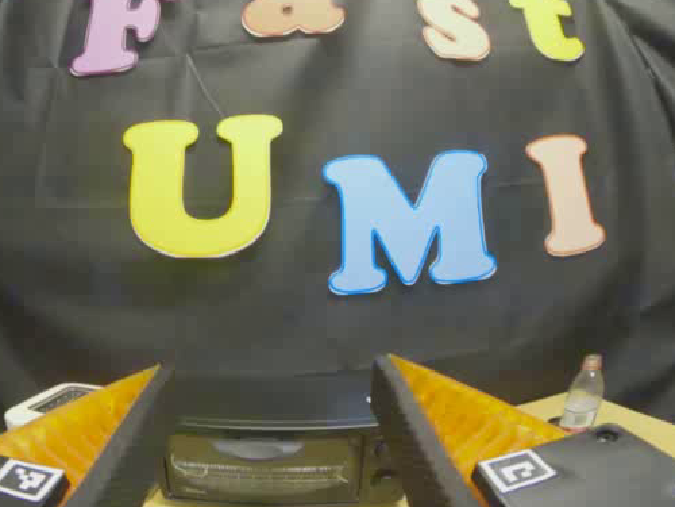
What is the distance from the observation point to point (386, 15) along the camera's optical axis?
3.195ft

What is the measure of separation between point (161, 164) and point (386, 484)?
32.26 inches

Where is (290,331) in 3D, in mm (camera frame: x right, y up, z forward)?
(-89, -182, 862)

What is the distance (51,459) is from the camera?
8.0 centimetres

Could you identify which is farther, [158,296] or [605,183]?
[605,183]

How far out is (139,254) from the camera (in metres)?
0.828

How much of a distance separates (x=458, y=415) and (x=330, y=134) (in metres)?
0.868

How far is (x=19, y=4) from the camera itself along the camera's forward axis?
0.870 meters

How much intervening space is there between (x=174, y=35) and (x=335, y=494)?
1.186m

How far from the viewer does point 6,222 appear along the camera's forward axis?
78.4 centimetres

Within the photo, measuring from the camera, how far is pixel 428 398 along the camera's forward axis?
0.134m

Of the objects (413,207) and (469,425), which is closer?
(469,425)

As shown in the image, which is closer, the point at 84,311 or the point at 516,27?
the point at 84,311

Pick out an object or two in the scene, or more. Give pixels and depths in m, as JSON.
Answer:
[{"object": "closed electric oven", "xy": [269, 463], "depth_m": 0.550}]

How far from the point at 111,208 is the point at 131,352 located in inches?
13.99

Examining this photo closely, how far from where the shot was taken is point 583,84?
0.997 meters

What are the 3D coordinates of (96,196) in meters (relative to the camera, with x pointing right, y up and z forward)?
(-0.526, 0.125, 0.834)

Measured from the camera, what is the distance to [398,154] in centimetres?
92.0
